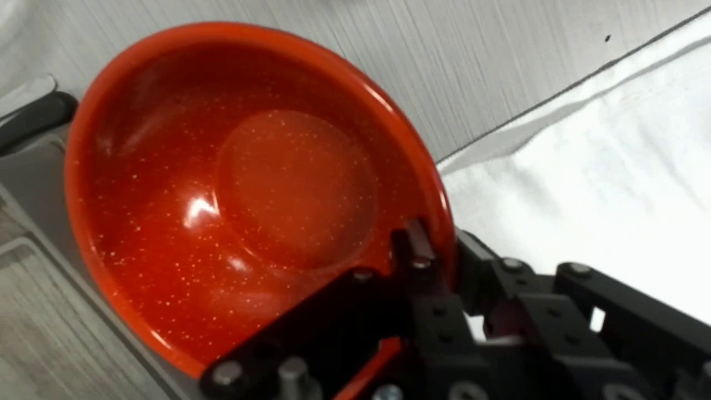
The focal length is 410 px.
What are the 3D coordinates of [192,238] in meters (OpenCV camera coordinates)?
(-0.085, 0.019, 0.212)

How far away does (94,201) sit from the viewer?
0.585 ft

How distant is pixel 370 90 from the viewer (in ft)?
0.452

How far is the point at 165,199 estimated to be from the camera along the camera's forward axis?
0.671ft

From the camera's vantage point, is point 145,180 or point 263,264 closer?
point 145,180

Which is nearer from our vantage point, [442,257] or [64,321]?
[442,257]

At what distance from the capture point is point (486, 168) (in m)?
0.226

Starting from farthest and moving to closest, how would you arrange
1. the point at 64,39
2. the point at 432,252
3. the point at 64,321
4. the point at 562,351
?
the point at 64,321, the point at 64,39, the point at 432,252, the point at 562,351

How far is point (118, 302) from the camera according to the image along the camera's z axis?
18.5cm

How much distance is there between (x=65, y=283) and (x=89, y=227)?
0.124 meters

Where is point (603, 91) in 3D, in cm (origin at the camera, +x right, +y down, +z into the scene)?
(12.6, -5.6, 20.8)

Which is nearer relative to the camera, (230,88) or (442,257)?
(442,257)

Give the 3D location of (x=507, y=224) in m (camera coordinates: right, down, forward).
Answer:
(0.090, 0.014, 0.242)

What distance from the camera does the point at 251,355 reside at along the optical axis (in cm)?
8.9

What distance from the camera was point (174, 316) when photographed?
0.645 feet

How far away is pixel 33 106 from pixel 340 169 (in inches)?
8.46

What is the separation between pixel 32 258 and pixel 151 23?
16.9 cm

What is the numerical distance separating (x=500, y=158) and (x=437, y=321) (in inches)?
6.00

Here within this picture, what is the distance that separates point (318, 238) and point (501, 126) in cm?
11.7

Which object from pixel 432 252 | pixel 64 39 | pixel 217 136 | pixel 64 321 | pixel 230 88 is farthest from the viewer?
pixel 64 321

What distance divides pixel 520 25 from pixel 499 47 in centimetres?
1.3

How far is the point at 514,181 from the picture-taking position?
223mm

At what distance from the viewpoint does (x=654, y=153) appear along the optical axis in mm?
216
